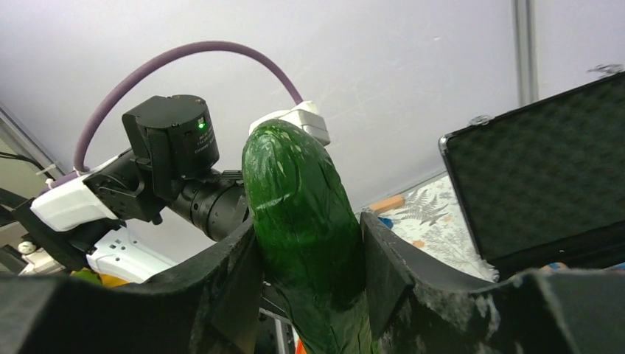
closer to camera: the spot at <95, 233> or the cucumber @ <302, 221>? The cucumber @ <302, 221>
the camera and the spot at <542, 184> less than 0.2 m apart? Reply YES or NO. NO
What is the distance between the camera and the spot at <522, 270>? ~43.9 cm
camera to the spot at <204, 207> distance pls ~27.4 cm
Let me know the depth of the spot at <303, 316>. ~11.5 cm
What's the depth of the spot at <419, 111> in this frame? ~74.4 cm
